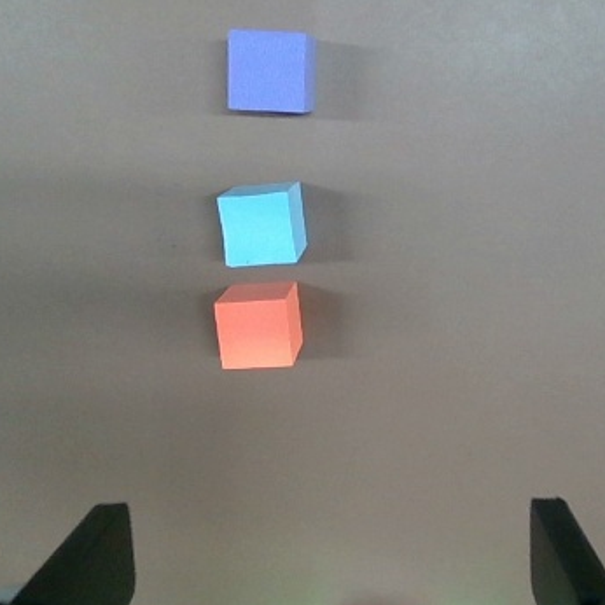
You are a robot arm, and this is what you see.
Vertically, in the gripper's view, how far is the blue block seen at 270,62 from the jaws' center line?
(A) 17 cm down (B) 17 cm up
B
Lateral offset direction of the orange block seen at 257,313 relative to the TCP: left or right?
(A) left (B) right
A
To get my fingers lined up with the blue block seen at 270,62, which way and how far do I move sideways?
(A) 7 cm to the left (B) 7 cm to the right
A
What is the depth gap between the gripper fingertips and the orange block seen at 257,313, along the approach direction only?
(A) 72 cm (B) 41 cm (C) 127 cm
B
